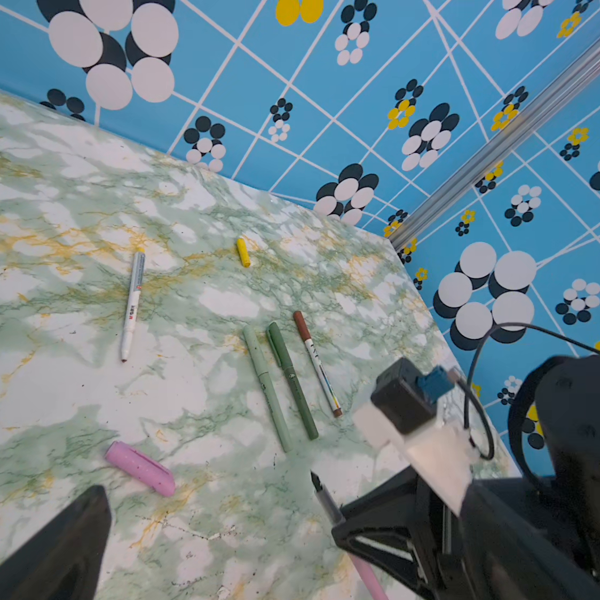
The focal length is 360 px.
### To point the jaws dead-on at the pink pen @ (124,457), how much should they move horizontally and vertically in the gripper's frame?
Shift 4.6 inches left and 5.2 inches down.

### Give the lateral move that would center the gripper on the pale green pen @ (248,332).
Best guess: 1.4 inches left.

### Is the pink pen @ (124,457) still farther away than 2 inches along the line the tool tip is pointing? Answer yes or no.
yes

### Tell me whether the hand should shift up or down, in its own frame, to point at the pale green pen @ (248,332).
The gripper should go down.

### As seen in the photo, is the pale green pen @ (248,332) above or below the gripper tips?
The pale green pen @ (248,332) appears above the gripper tips in the photo.

